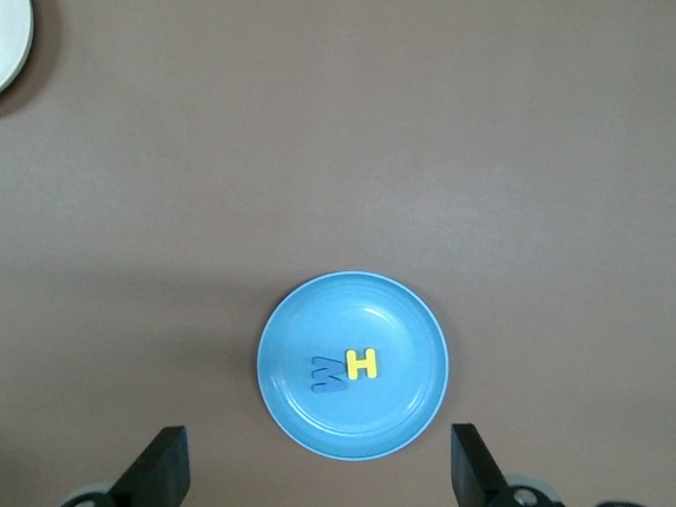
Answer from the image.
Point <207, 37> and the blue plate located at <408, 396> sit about 0.444 meters from each other.
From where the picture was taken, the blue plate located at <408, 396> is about 0.481 meters away.
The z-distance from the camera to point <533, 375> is 0.483 meters.
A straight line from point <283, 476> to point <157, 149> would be 0.385 meters long.
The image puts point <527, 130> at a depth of 0.484 meters.
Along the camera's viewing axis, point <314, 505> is 0.495 meters out.
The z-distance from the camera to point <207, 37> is 0.501 meters.
